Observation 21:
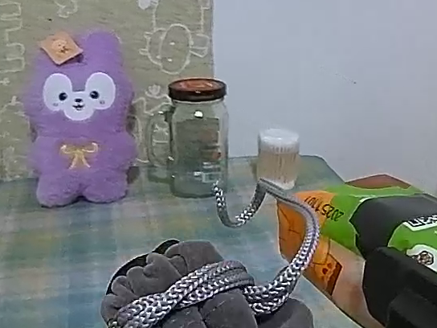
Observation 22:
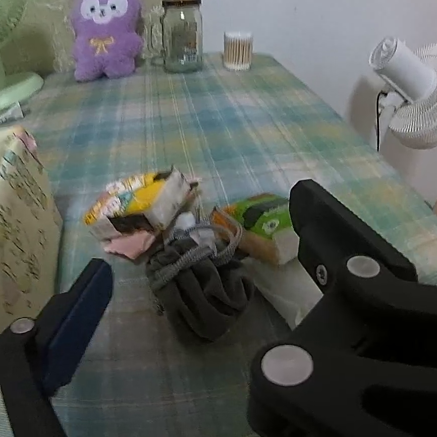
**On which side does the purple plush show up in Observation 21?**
Left.

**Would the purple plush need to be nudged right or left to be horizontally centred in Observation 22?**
Right.

